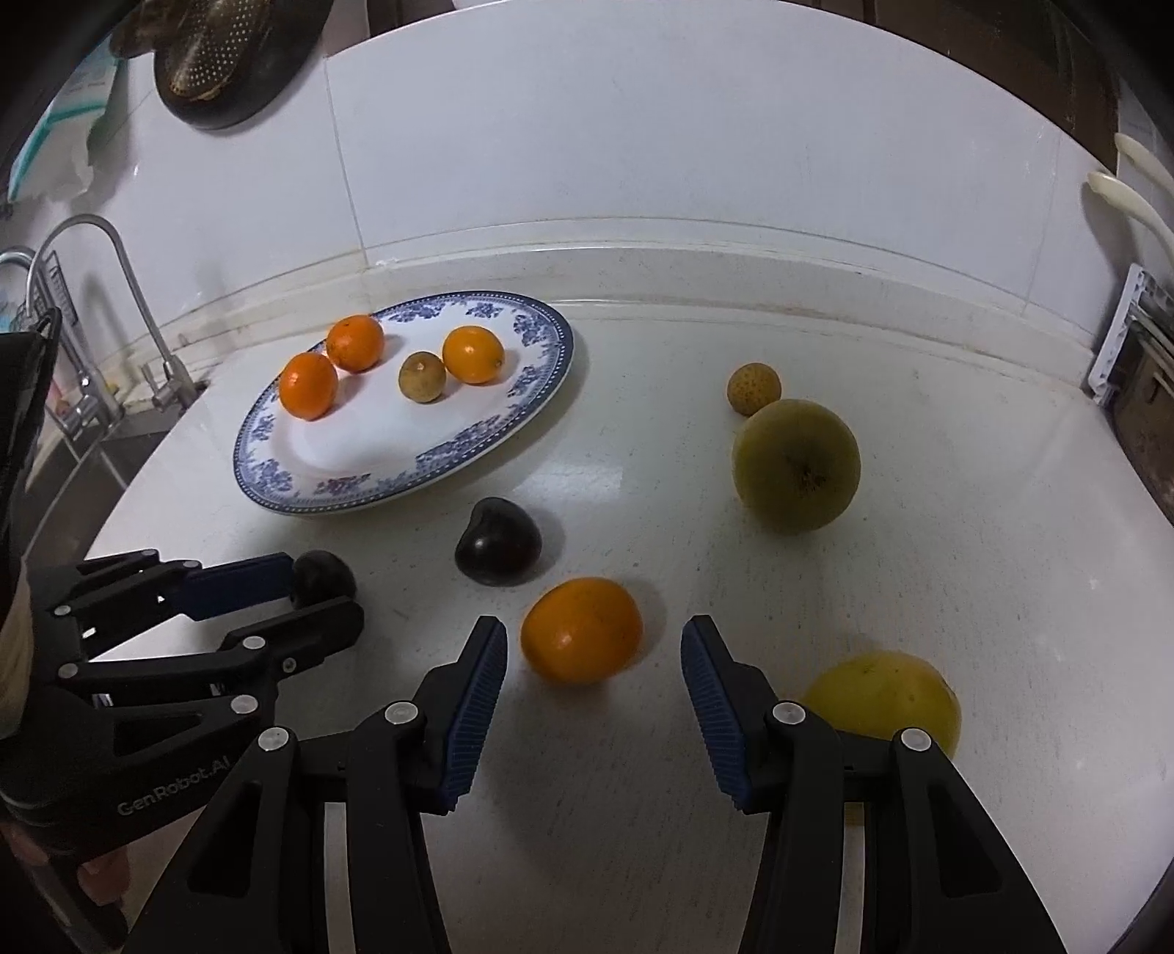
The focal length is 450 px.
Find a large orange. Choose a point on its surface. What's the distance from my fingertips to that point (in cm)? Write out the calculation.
Where the fingertips would meet: pixel (598, 628), depth ≈ 12.9 cm
Large orange: pixel (580, 634), depth ≈ 11.6 cm
Ahead = object depth − fingertip depth = 11.6 − 12.9 = -1.3 cm
Right of the fingertips ≈ -0.5 cm
Down from the fingertips ≈ -0.2 cm
Distance = √(ahead² + right² + down²) = √((-1.3)² + (-0.5)² + (-0.2)²) = 1.4 cm
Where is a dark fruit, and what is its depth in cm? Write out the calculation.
Location: (499, 544)
Opposite edges: (483, 583), (517, 505)
Apparent size = √((517 − 483)² + (583 − 505)²) = 85 px
True size ≈ 2.9 cm
Distance = focal length × true size ÷ apparent size = 450 × 2.9 ÷ 85 = 15.4 cm
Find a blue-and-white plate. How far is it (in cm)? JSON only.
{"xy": [381, 445], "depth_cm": 20.8}
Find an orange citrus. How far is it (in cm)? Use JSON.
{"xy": [475, 356], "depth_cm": 22.0}
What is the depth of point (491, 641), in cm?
10.6
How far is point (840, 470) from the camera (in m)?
0.136
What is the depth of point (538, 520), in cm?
17.5
